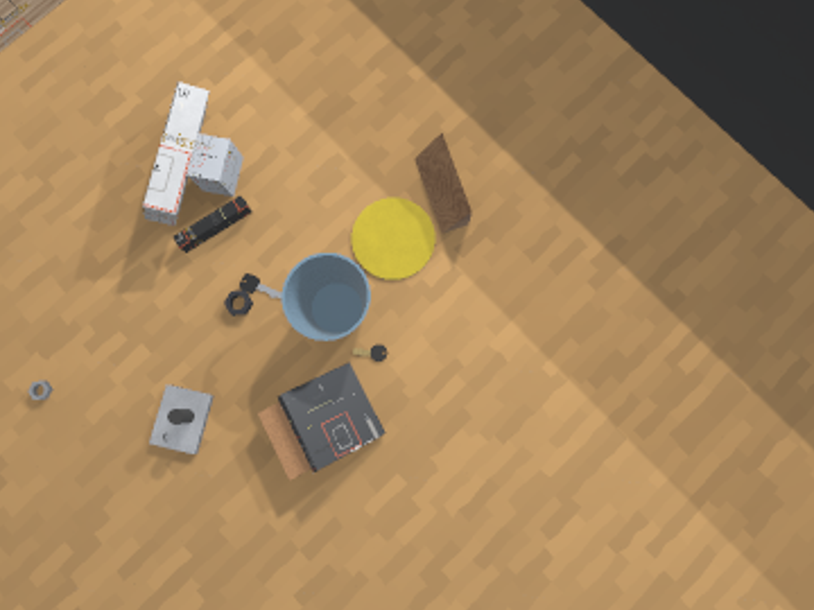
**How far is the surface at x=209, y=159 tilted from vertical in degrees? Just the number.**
90

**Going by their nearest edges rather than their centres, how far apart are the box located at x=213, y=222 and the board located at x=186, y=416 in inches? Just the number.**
5.7

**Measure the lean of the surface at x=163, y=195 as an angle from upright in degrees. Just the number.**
72

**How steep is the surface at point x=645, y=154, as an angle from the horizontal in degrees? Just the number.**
0

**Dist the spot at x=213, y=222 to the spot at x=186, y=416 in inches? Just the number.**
8.2

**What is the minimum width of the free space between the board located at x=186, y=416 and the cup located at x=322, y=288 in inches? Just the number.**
5.0

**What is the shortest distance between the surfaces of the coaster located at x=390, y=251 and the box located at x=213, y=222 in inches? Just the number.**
4.6

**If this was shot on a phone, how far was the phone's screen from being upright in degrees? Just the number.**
82

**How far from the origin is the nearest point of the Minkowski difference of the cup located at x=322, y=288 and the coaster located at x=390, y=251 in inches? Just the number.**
0.9

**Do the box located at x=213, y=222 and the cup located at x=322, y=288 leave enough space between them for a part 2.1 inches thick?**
Yep

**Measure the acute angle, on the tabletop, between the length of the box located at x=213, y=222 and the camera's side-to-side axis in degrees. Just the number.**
33

